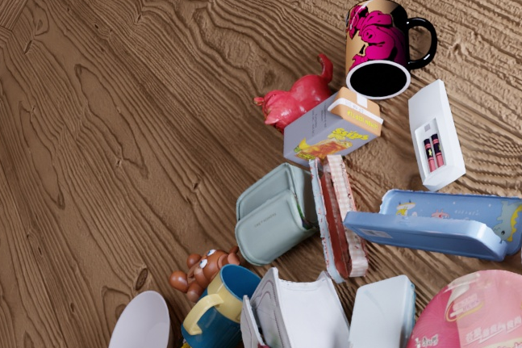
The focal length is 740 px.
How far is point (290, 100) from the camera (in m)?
0.990
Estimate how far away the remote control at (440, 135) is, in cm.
87.3
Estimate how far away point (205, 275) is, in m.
1.034
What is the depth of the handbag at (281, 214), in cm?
100.1
